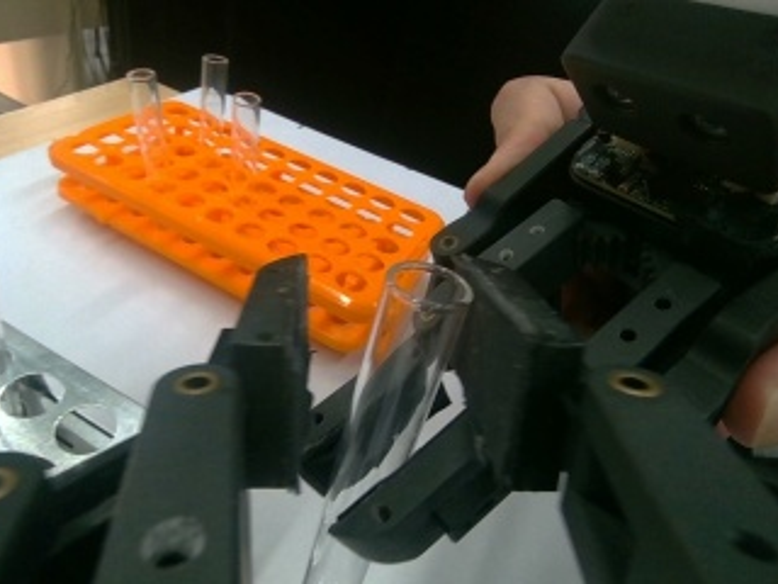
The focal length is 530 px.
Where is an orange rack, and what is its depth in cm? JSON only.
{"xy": [222, 217], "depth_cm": 32.0}
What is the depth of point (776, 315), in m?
0.095
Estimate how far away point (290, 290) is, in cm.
9.2
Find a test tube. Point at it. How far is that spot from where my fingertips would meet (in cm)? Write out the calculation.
Where the fingertips would meet: at (374, 301), depth ≈ 11.2 cm
Test tube: at (397, 412), depth ≈ 9.6 cm
Ahead = object depth - fingertip depth = 9.6 - 11.2 = -1.6 cm
Right of the fingertips ≈ 0.3 cm
Down from the fingertips ≈ 2.0 cm
Distance = √(ahead² + right² + down²) = √((-1.6)² + 0.3² + 2.0²) = 2.6 cm
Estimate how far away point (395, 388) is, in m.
0.083
